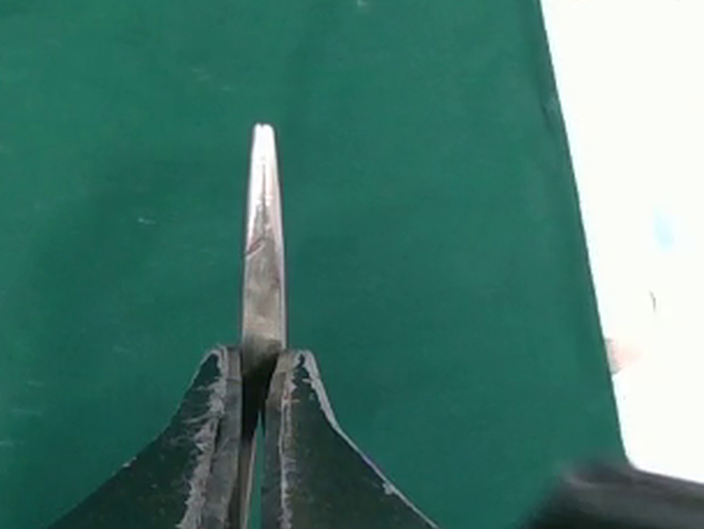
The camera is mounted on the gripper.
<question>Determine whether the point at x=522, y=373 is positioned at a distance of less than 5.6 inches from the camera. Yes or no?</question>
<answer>no</answer>
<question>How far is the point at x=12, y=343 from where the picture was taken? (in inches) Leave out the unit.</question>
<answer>7.2</answer>
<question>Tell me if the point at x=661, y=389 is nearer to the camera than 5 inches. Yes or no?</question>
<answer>no</answer>
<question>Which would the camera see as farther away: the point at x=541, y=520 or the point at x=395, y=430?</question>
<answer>point at x=395, y=430</answer>
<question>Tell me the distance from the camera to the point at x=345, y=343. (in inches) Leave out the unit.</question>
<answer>8.8</answer>
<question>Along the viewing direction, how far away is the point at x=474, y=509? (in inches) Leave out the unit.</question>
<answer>9.5</answer>
